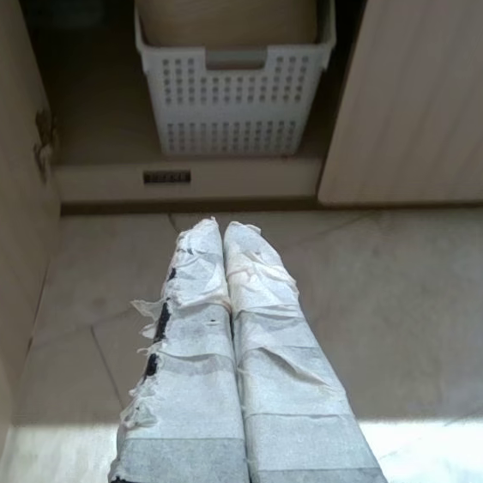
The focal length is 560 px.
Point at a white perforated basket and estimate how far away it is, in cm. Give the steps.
Position in the image: (229, 111)
Opposite edges: (150, 96), (327, 63)
Apparent size = sqrt((327 - 150)^2 + (96 - 63)^2) = 180 px
Physical size ≈ 24.3 cm
Depth = focal length * physical size / apparent size = 560 * 24.3 / 180 = 75.6 cm
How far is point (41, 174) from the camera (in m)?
0.77
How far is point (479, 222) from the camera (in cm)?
88.5
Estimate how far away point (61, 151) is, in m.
0.90
